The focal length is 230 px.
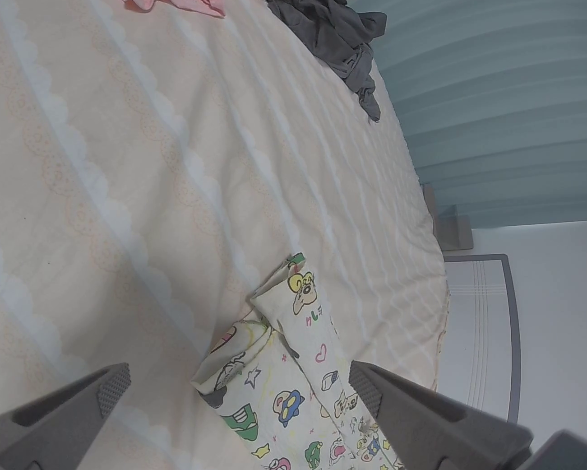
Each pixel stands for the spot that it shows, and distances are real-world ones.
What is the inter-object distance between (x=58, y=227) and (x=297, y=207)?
229 millimetres

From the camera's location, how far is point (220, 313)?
0.17 m

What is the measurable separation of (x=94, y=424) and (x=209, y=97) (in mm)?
240

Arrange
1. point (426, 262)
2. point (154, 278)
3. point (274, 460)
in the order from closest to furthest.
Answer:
point (154, 278), point (274, 460), point (426, 262)

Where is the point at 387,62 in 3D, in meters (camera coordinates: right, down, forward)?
(0.546, -0.915, 1.100)

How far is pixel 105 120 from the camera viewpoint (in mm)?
116

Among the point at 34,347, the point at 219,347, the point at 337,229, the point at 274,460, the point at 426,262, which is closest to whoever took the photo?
the point at 34,347

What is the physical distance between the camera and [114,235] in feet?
0.38

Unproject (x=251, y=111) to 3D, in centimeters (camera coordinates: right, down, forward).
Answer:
(-3.9, -13.2, 23.3)

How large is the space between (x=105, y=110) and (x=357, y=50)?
0.49 m

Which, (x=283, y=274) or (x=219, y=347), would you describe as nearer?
(x=219, y=347)

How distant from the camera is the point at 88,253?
0.336ft

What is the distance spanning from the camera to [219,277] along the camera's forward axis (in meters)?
0.18

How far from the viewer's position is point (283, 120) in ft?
0.91

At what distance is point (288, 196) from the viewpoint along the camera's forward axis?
10.31 inches

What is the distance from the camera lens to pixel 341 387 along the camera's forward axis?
28.2 cm

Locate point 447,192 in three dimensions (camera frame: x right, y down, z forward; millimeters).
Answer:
(1061, -298, 1508)

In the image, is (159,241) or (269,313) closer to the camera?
(159,241)

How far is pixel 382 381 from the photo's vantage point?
0.07 m

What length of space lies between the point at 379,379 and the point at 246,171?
193 millimetres

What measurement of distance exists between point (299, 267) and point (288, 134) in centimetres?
16.5

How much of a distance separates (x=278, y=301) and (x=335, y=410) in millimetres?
210
